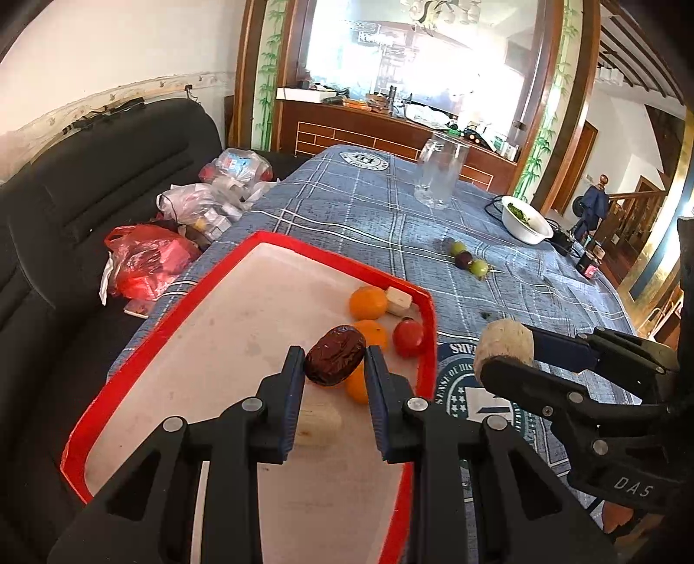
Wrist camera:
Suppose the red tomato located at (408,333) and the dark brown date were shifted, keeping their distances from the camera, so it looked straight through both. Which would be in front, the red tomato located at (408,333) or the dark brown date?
the dark brown date
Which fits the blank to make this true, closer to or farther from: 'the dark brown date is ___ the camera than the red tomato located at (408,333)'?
closer to
